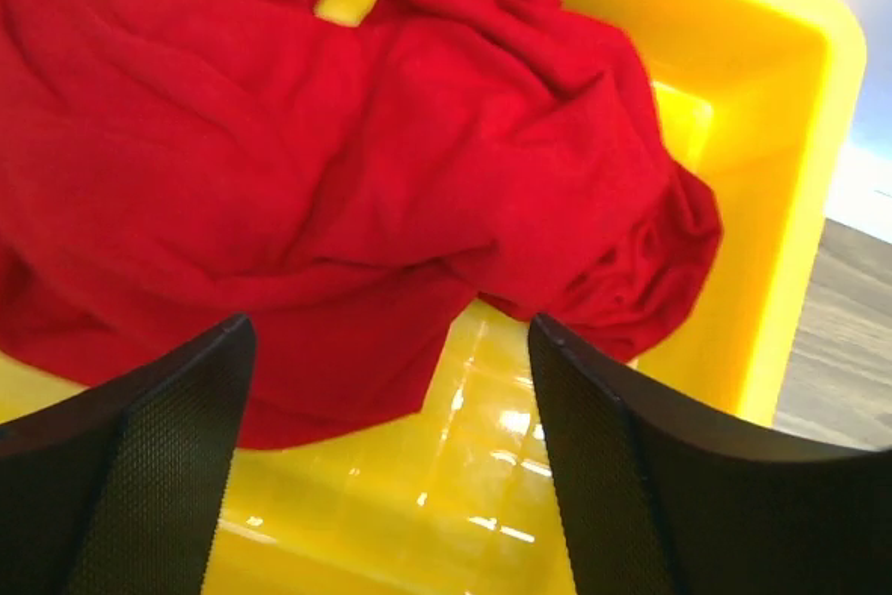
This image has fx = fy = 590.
(1) side-to-side offset of the yellow tray at pixel (x=420, y=509) from fingertips
(Unit: millimetres) A rough figure will do. Format: JSON Count right as positive.
Solution: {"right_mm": 9}
